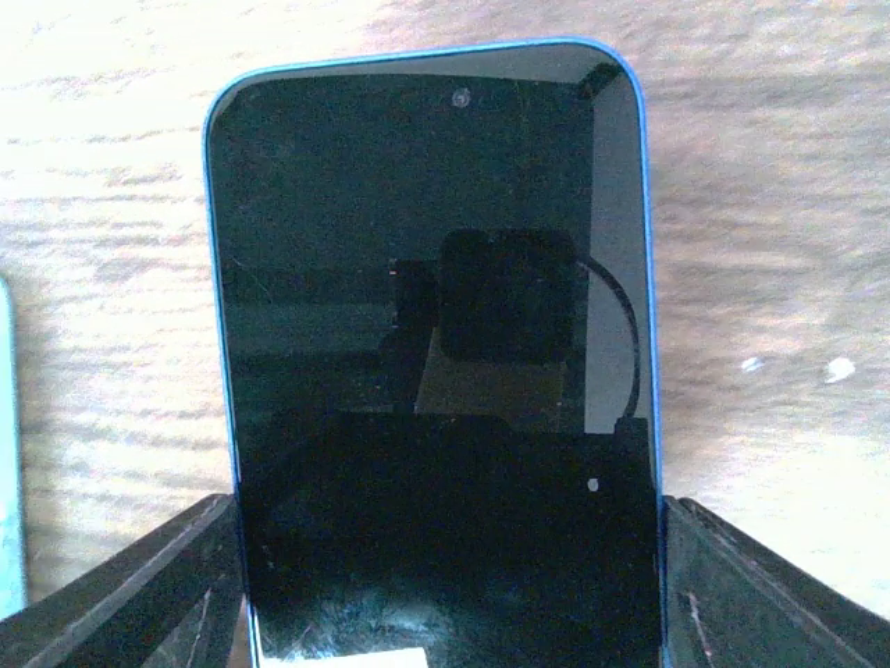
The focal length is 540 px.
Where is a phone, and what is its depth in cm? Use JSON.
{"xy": [431, 242], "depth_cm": 8.6}
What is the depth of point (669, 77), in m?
0.122
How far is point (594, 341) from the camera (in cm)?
8.5
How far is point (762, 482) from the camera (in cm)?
12.5
